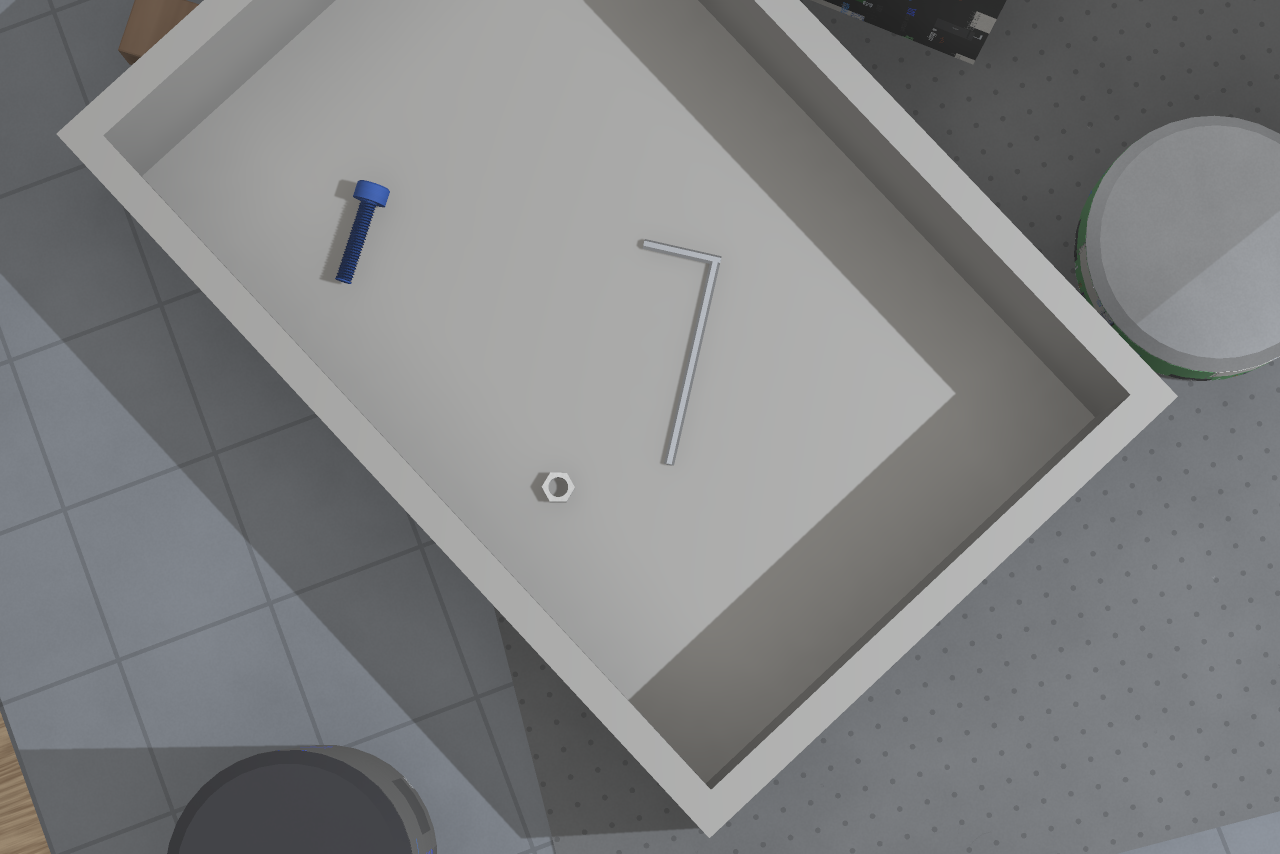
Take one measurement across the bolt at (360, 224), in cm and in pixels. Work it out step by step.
True span ≈ 3.4 cm
Edges: (342, 281), (375, 183)
Span in the image = √((375 − 342)² + (281 − 183)²) = 103 px
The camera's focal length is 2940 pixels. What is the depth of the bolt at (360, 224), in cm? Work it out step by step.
Distance from the camera = focal length × true span / span in the image = 2940 × 3.4 / 103 = 97.0 cm
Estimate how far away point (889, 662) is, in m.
0.909
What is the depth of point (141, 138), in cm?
95.9
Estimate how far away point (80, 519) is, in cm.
98.9
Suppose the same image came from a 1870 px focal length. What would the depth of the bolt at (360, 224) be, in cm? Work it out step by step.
Distance from the camera = focal length × true span / span in the image = 1870 × 3.4 / 103 = 61.7 cm
